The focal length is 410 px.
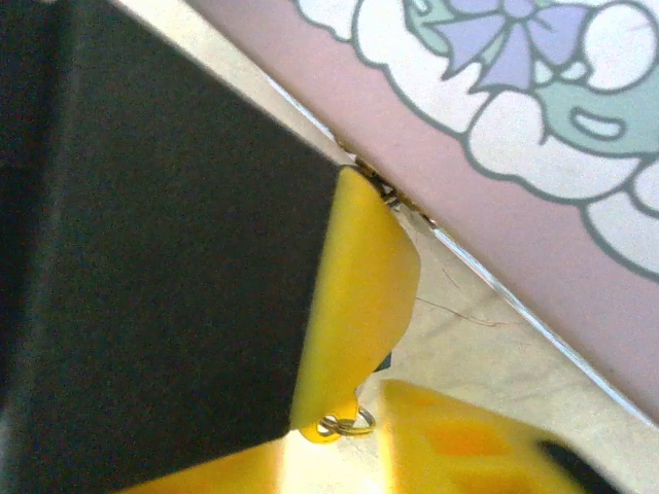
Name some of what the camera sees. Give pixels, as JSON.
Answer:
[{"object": "key", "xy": [385, 362]}]

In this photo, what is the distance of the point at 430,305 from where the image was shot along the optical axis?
127 mm

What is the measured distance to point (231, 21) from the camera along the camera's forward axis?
67 millimetres

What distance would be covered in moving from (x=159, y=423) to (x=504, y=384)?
10.6cm

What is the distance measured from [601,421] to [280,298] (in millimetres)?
109

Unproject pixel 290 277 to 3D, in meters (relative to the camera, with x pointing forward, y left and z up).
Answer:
(0.053, 0.004, -0.004)

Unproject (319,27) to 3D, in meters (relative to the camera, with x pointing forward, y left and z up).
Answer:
(0.062, 0.001, 0.034)

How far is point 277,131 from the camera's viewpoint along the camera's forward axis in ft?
0.161

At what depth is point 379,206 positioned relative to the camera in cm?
5.9

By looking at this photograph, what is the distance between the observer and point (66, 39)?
35 millimetres

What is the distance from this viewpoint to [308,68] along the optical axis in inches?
2.43

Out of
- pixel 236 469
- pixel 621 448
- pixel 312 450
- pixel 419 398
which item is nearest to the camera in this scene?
pixel 236 469

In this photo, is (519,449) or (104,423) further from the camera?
(519,449)

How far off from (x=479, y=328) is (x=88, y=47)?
0.118 metres

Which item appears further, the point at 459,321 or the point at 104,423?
the point at 459,321

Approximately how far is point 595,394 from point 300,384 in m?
0.099

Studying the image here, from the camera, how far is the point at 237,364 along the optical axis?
5.0cm

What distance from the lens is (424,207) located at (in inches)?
2.22
